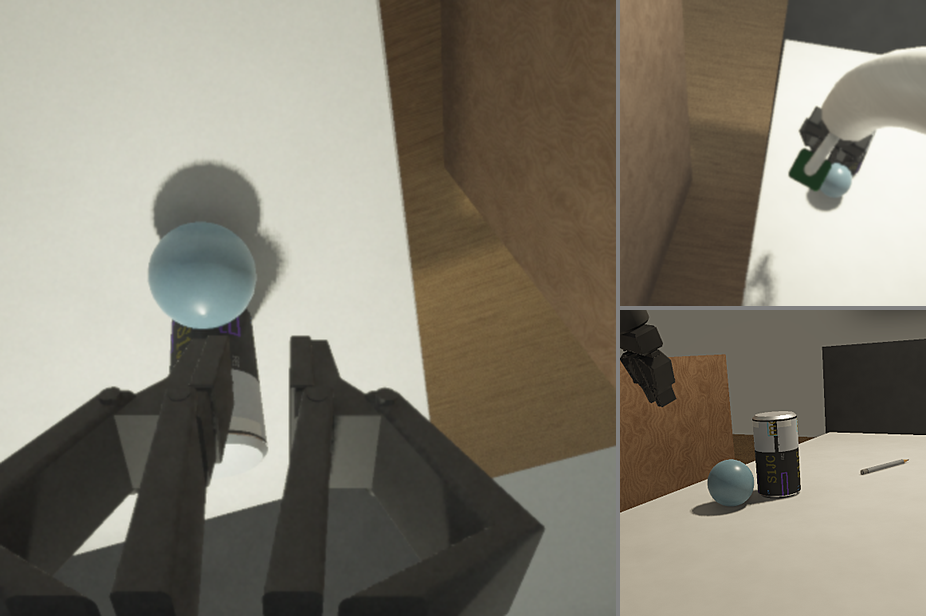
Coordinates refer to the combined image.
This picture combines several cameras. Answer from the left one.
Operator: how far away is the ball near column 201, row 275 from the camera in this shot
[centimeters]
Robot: 21.9
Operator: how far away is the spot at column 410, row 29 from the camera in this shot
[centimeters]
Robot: 92.4
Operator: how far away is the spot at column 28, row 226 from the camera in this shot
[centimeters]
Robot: 23.9
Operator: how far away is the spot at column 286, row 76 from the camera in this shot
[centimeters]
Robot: 20.6
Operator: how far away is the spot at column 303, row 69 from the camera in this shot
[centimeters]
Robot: 20.6
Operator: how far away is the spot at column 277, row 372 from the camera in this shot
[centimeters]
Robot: 41.4
